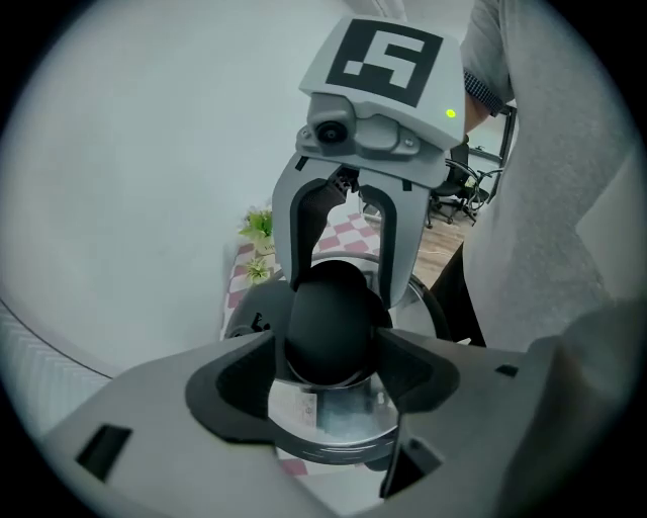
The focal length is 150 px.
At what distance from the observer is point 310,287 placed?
0.369 ft

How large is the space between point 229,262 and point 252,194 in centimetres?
32.5

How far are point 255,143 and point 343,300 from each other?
0.763 metres

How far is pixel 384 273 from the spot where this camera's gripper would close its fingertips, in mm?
56

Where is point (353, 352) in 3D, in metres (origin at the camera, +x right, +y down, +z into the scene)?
(0.017, 0.059, 0.084)

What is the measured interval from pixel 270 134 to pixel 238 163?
22.8 cm

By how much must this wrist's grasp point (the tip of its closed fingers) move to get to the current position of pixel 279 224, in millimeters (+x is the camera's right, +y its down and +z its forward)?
(-47, -81, 16)

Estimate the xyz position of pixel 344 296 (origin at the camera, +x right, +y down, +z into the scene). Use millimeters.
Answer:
(15, 31, 114)

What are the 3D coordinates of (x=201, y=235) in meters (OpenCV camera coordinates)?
(-0.483, -0.082, 0.501)

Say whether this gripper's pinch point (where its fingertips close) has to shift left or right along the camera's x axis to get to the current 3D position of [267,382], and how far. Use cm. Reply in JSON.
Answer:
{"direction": "left", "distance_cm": 3.2}

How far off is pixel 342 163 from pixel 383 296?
112mm

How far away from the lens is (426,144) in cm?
8.6

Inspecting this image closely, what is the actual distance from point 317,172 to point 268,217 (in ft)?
1.435

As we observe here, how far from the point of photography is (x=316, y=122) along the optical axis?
0.079 meters

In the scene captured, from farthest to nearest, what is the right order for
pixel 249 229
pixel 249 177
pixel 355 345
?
pixel 249 177
pixel 249 229
pixel 355 345

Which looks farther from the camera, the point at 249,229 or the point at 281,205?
the point at 249,229

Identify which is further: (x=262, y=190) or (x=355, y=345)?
(x=262, y=190)

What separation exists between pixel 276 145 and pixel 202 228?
524 mm

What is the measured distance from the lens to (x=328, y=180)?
0.368 feet

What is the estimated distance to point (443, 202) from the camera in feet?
6.814

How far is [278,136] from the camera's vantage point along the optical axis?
63.0 cm

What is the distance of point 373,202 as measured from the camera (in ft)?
0.375

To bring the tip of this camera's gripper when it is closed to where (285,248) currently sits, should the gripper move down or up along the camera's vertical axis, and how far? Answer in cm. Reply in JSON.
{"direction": "up", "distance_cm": 6.0}

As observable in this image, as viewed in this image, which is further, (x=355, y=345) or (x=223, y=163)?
(x=223, y=163)

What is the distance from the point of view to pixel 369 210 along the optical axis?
195.8 cm

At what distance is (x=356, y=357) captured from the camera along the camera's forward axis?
3.06 inches

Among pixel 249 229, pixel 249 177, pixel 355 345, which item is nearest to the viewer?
pixel 355 345
